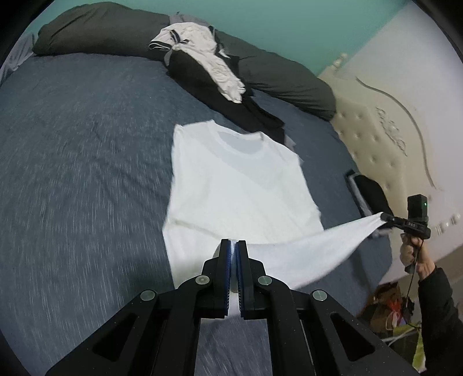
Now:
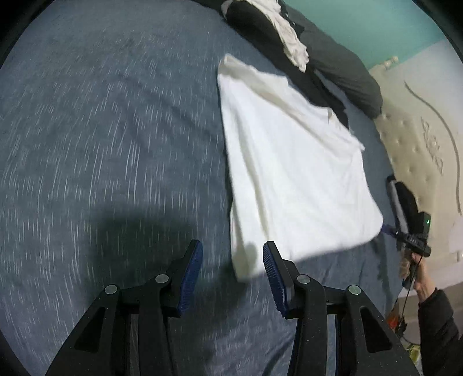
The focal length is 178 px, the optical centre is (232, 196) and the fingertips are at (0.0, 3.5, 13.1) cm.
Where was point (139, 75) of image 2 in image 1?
[105, 155]
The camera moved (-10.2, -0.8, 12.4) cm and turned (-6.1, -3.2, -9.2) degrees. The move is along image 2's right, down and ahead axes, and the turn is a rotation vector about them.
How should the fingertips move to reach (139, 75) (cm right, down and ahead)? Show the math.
In image 1: (105, 155)
Lens distortion: too large to triangulate
Depth by eye ≈ 14.3 cm
Right of the camera ≈ -10.3 cm
Down from the camera ≈ -13.4 cm
From the fingertips = (right, down, depth) - fingertips = (-10.3, -13.4, 14.3) - (0.0, 3.5, 13.1) = (-10.3, -16.9, 1.2) cm
Between the fingers? no
